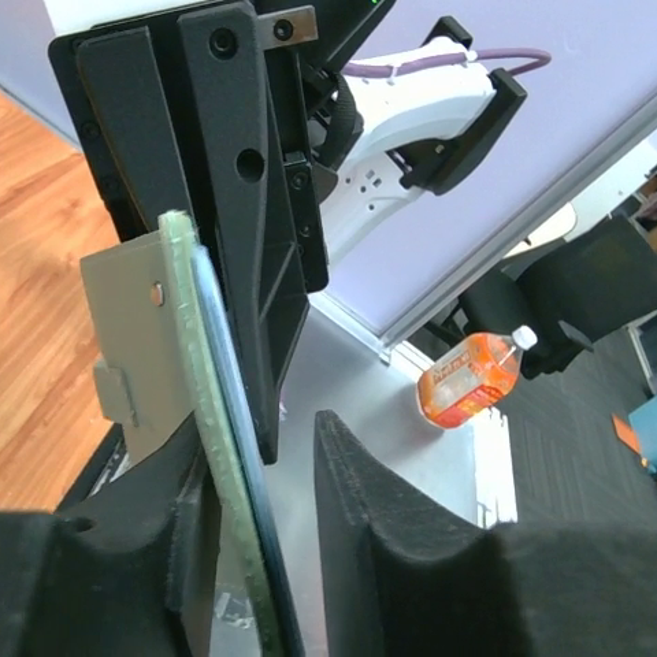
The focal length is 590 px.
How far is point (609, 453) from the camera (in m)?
3.270
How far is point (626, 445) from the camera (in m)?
3.462
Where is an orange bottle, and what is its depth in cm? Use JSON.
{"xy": [466, 382], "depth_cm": 87.6}
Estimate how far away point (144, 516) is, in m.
0.076
